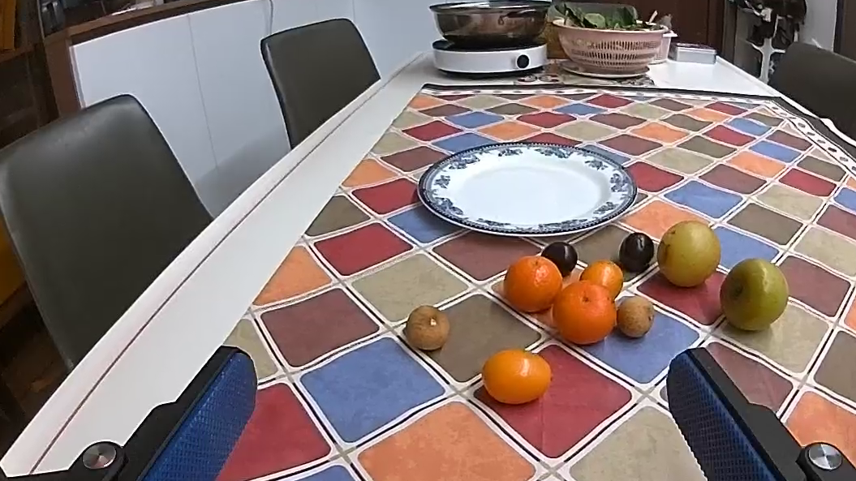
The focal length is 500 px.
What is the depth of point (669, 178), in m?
0.52
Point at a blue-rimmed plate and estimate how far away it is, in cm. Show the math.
Location: (509, 187)
Opposite edges: (419, 188), (636, 188)
Size in pixels = 636 − 419 = 217 px
Actual size ≈ 21.6 cm
Distance = focal length × actual size ÷ size in pixels = 500 × 21.6 ÷ 217 = 49.8 cm
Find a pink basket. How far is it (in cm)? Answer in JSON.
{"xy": [595, 48], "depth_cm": 91.6}
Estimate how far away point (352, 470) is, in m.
0.23
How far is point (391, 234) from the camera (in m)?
0.44
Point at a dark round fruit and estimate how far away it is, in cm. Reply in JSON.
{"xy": [559, 253], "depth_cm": 36.5}
